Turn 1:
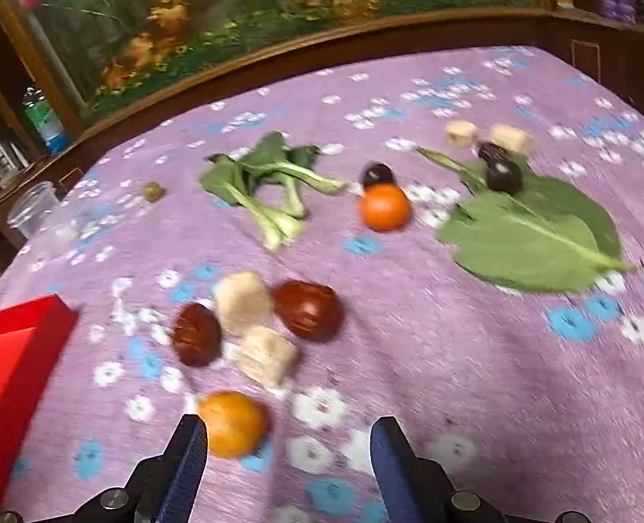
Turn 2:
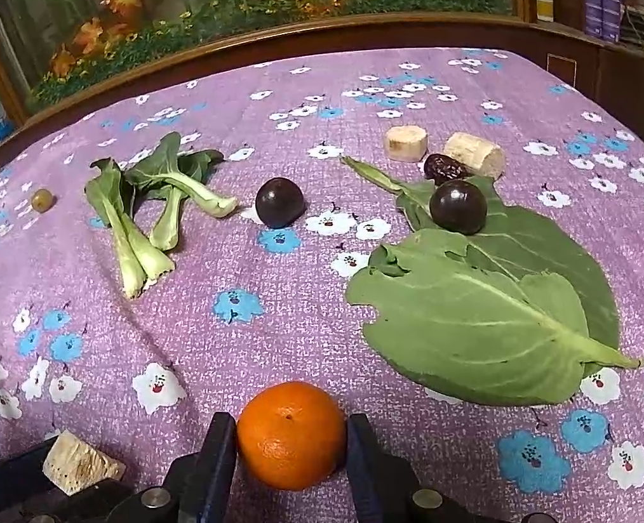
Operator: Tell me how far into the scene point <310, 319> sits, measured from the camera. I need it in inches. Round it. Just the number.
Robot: 6
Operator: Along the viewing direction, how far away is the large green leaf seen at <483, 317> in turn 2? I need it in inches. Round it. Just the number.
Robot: 6
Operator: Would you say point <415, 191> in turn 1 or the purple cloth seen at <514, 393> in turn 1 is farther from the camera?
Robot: point <415, 191> in turn 1
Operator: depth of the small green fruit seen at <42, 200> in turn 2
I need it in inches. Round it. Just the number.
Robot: 12
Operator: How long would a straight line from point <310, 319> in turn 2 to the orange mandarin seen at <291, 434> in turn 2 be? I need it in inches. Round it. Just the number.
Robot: 3
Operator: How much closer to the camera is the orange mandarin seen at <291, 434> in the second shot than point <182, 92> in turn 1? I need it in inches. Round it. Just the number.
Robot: 44
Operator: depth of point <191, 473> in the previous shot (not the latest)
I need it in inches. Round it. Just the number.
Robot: 3
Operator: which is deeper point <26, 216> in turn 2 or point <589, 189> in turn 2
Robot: point <26, 216> in turn 2
